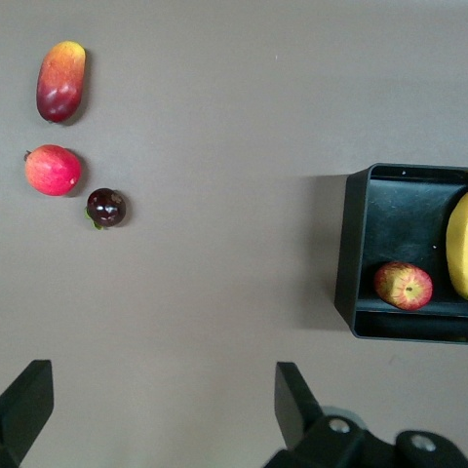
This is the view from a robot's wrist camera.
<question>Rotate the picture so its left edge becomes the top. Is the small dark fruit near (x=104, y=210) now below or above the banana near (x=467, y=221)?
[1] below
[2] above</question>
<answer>[2]</answer>
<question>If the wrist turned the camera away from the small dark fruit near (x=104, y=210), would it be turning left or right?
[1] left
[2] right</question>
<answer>[2]</answer>
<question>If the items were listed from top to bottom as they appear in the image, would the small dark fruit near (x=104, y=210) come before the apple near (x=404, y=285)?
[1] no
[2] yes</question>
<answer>[2]</answer>
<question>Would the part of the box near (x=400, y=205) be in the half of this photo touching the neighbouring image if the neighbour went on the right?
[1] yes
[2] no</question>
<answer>[1]</answer>
